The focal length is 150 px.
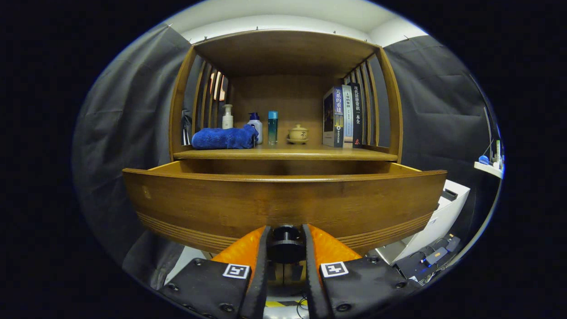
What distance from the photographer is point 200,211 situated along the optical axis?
0.157 meters

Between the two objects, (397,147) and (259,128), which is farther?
(259,128)

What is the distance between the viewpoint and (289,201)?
0.153 meters

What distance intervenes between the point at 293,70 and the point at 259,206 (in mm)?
656

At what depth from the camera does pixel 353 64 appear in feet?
1.411

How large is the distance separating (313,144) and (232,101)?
43.9 cm

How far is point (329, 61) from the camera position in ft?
1.440

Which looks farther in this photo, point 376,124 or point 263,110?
point 263,110

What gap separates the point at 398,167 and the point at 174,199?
0.424m

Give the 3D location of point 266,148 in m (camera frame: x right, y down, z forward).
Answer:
(-0.047, -0.034, 0.404)

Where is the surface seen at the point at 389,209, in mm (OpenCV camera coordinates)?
(143, 75, 153)

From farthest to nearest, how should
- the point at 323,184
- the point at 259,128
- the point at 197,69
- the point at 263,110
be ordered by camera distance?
the point at 197,69 > the point at 263,110 > the point at 259,128 > the point at 323,184

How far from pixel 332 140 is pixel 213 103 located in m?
0.474

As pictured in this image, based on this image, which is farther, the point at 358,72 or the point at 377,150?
the point at 358,72

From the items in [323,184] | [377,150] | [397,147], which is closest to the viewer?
[323,184]

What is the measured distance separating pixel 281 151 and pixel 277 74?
0.526 metres

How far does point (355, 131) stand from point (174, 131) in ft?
1.812

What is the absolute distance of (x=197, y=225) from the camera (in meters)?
0.161

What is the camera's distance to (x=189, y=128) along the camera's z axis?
1042 mm

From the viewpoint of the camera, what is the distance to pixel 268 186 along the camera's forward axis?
0.151m

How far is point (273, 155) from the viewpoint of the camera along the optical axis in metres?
0.297

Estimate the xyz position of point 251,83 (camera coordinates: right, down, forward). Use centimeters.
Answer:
(-15.2, -41.5, 61.4)

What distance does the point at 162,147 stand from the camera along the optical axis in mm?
805
